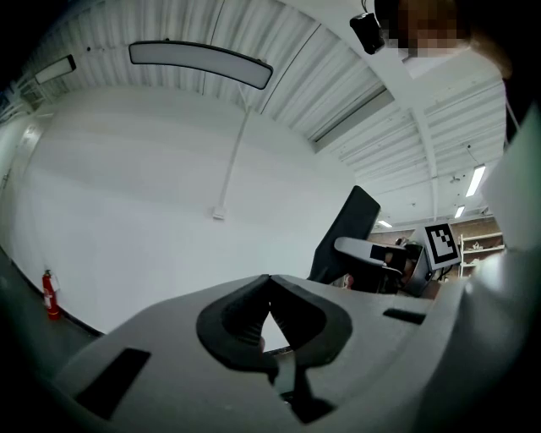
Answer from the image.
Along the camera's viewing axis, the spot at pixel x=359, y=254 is 0.16 metres out.
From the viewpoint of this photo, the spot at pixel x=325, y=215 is 1.51 metres away.
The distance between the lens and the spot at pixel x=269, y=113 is 1.33 metres.
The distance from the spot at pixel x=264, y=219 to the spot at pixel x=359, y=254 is 0.99 metres.
